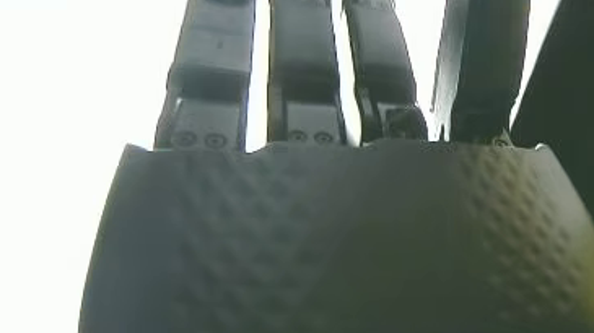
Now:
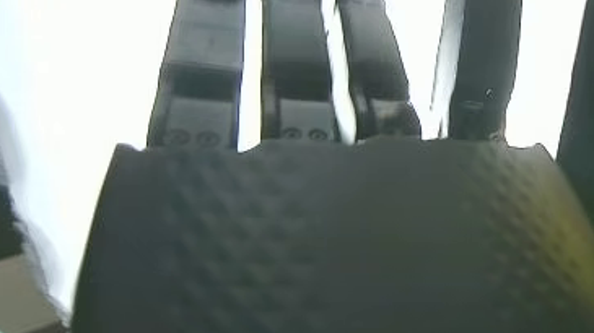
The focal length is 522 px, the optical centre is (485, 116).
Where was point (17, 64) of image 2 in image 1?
out of view
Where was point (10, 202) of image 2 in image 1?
out of view
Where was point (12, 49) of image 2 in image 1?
out of view
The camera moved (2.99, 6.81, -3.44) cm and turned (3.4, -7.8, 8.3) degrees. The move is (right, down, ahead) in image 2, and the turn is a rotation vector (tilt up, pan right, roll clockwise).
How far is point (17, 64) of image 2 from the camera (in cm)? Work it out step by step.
Match in image 1: out of view, so can't triangulate
Depth by eye: about 31.4 cm
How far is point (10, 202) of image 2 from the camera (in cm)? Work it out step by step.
Match in image 1: out of view, so can't triangulate
Depth by eye: about 33.6 cm
